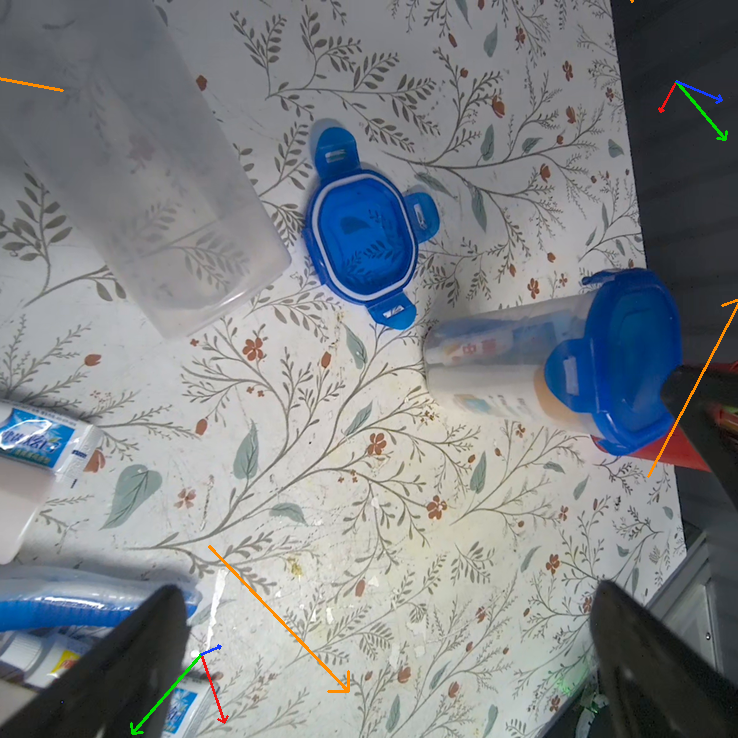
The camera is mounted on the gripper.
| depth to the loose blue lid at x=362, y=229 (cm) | 28.7 |
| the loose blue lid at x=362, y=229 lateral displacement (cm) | left by 1.4 |
